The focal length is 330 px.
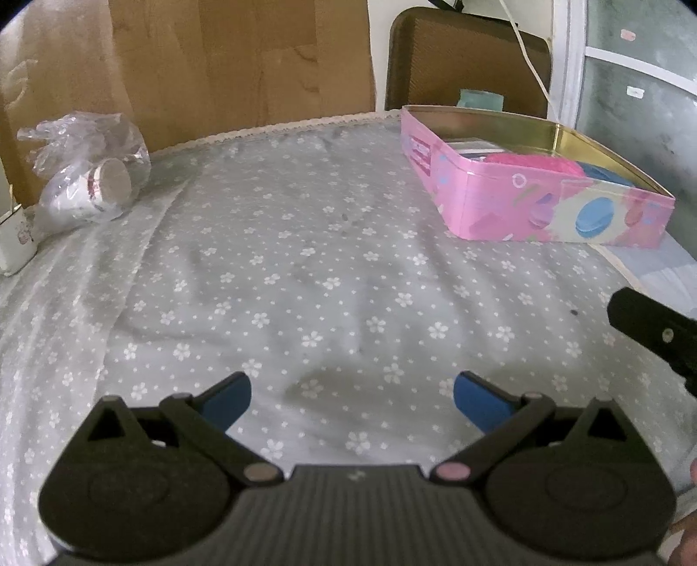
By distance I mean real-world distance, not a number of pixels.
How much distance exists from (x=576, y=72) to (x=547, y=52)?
0.236ft

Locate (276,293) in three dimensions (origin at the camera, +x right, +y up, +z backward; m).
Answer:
(-0.054, 0.003, -0.213)

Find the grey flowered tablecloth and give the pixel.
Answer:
(283,270)

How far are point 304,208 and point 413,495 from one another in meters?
0.287

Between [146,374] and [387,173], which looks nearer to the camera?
[146,374]

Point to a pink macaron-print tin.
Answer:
(562, 209)

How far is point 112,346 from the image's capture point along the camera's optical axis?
0.174 m

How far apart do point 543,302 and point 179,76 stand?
0.544 metres

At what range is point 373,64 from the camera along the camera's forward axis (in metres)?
0.425

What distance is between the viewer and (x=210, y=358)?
0.174 m

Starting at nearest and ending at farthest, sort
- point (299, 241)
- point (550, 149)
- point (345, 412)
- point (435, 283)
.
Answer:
point (345, 412)
point (435, 283)
point (299, 241)
point (550, 149)

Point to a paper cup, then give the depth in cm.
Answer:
(94, 174), 31.4 cm

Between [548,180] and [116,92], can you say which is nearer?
[548,180]

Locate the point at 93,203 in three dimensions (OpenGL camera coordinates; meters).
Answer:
(-0.359, 0.128, -0.318)

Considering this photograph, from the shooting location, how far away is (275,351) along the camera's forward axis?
0.179 meters

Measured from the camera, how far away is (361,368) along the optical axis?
0.170 metres

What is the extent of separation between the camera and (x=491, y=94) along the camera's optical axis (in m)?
0.439

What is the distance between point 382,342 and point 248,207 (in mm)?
220

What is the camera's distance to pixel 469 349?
17.6 cm

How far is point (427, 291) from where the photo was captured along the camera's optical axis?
0.209 m
